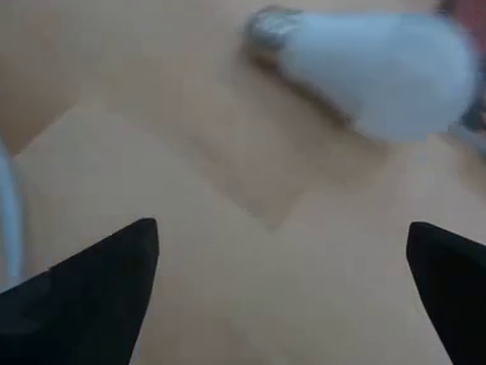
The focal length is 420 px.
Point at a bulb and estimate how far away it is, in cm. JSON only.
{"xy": [387, 64], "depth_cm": 16.5}
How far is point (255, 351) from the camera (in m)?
0.152
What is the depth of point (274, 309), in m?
0.159
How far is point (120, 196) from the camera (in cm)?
16.0
